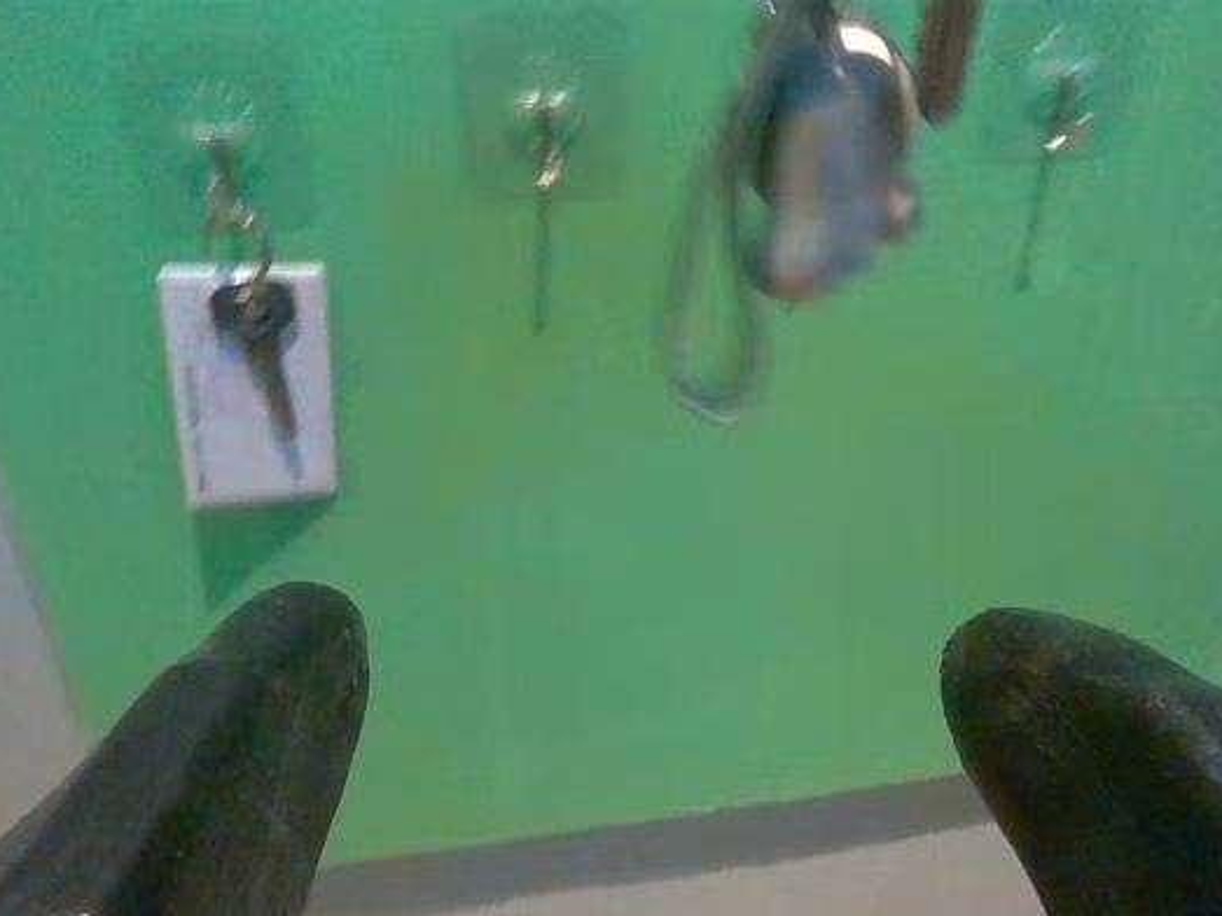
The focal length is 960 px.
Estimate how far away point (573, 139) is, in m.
0.318
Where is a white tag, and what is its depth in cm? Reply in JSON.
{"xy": [253, 382], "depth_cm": 32.9}
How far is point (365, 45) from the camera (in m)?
0.293
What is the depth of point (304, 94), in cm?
29.6
